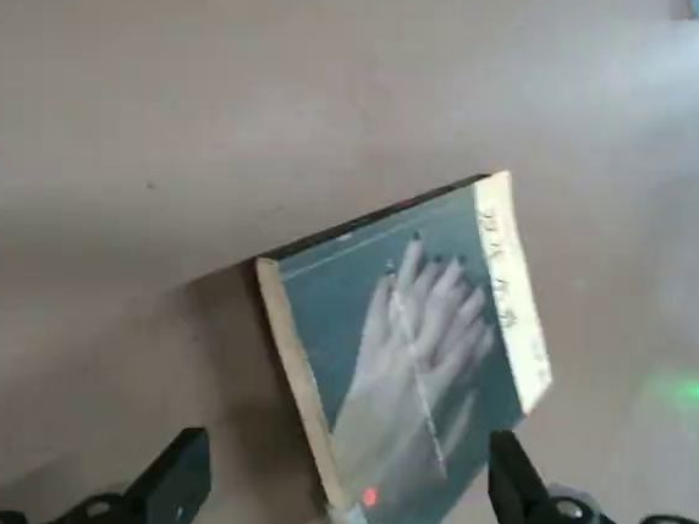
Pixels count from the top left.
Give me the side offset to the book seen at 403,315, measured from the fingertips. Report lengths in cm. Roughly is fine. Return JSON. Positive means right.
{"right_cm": 2}
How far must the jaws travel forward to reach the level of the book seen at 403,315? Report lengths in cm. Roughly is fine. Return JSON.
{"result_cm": 8}
